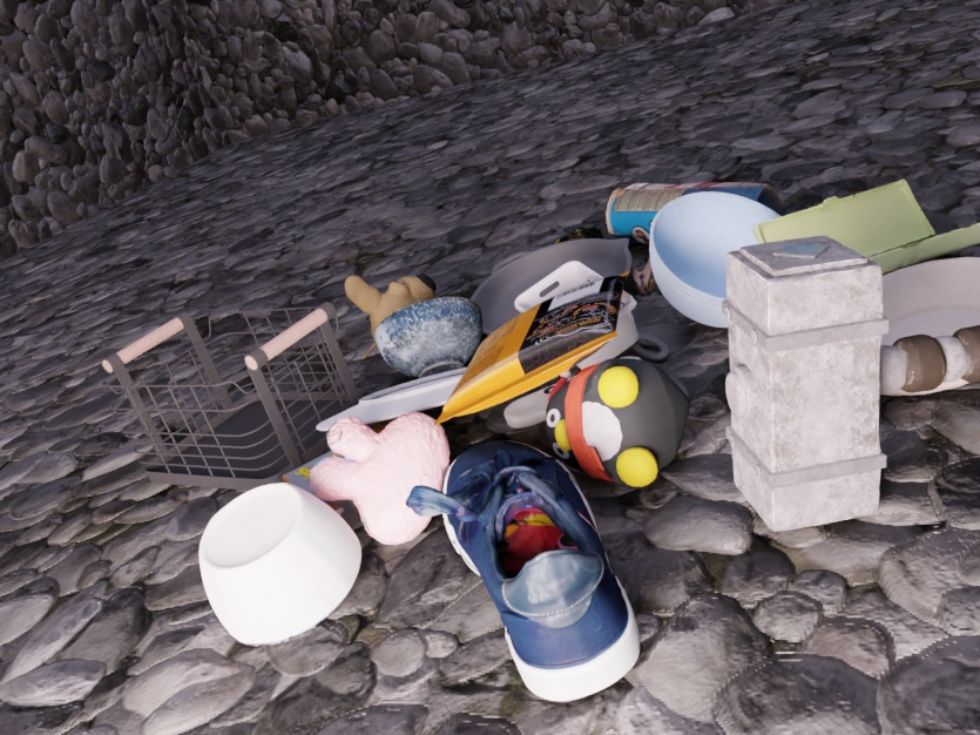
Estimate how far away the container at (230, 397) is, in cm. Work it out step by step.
Edges: (103, 370), (349, 370)
True size across the line of sight ~ 24.8 cm
Size in pixels = 349 - 103 = 246 px
Focal length ~ 1080 px
Distance = focal length * true size / size in pixels = 1080 * 24.8 / 246 = 108.9 cm
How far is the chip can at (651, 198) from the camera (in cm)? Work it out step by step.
Edges: (605, 210), (783, 208)
True size across the line of sight ~ 20.9 cm
Size in pixels = sqrt((783 - 605)**2 + (210 - 208)**2) = 178 px
Distance = focal length * true size / size in pixels = 1080 * 20.9 / 178 = 126.8 cm
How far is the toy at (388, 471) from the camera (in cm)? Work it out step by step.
Edges: (309, 478), (444, 478)
True size across the line of sight ~ 10.7 cm
Size in pixels = 444 - 309 = 135 px
Distance = focal length * true size / size in pixels = 1080 * 10.7 / 135 = 85.6 cm
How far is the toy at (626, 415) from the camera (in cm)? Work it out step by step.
Edges: (545, 417), (687, 417)
True size across the line of sight ~ 11.0 cm
Size in pixels = 687 - 545 = 142 px
Distance = focal length * true size / size in pixels = 1080 * 11.0 / 142 = 83.7 cm
